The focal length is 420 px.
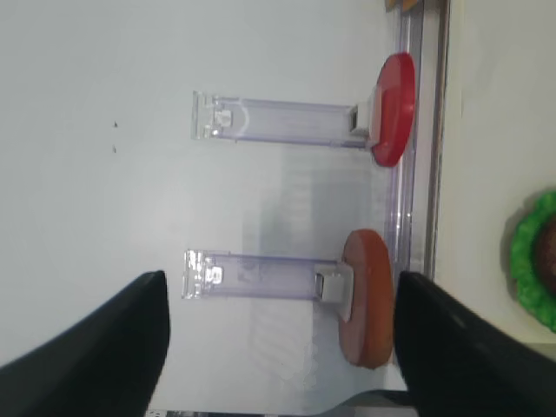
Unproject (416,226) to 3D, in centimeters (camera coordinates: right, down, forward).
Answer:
(11.6, 3.1, 36.1)

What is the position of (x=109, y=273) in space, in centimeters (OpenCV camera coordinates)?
(-13.7, 6.8, 34.6)

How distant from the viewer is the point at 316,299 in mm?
356

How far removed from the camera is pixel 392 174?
0.362 m

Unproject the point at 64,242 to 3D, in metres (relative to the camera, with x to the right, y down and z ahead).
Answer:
(-0.172, 0.043, 0.344)

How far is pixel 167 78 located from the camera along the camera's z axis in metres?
0.351

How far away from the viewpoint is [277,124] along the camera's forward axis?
0.356 meters

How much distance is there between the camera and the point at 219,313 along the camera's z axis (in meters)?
0.351

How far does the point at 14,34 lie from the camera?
0.345 metres

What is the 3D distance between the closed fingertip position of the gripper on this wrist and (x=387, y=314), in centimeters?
16.1

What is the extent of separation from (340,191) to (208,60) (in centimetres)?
15.5

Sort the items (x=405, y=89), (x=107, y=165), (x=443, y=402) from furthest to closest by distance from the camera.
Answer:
(x=107, y=165)
(x=405, y=89)
(x=443, y=402)

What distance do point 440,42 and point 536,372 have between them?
13.64 inches

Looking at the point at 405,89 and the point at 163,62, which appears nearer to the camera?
the point at 405,89

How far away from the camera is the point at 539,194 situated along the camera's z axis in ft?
1.208

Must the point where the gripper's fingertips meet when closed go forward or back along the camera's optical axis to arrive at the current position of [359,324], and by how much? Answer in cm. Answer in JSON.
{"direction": "forward", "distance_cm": 15.8}

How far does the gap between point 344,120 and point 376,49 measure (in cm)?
6.7

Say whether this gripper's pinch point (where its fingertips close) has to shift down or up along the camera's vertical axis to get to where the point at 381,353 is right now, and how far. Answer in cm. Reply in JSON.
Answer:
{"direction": "down", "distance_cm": 7.3}

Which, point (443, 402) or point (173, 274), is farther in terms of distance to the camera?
point (173, 274)

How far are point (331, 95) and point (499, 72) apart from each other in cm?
14.7

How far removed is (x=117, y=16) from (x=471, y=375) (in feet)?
1.194

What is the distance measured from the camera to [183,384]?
0.349m

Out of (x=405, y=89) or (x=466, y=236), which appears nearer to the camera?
(x=405, y=89)

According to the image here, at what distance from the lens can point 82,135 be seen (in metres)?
0.347

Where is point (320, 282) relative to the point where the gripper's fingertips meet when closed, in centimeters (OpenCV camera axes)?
(3.0, 4.3, 20.4)

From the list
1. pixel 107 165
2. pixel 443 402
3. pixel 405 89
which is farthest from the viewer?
pixel 107 165

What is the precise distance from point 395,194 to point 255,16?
0.190m
